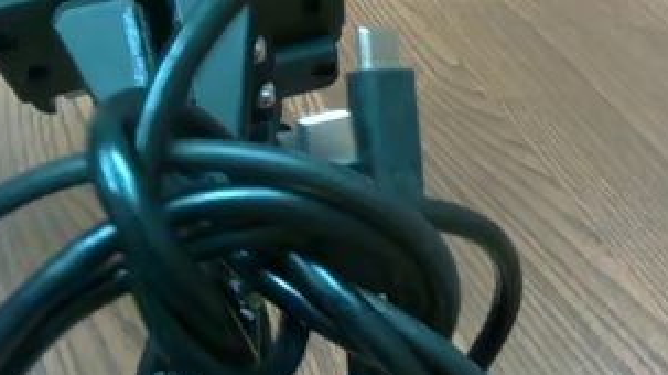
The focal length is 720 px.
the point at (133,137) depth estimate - 8.3 cm
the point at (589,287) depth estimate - 43.9 cm
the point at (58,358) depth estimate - 37.6 cm
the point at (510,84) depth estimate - 56.4 cm
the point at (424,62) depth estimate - 57.6 cm
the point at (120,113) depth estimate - 8.6 cm
